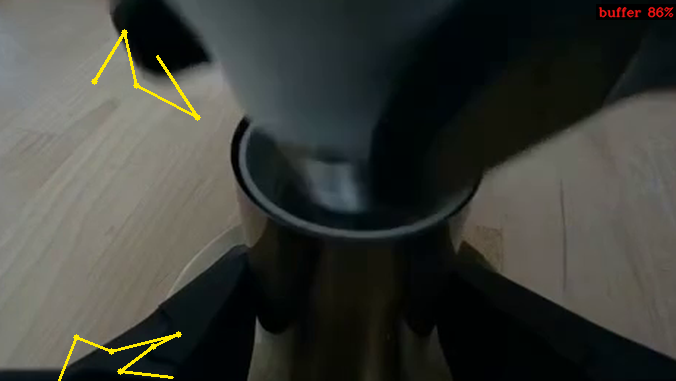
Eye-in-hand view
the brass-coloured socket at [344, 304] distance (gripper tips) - 29 mm
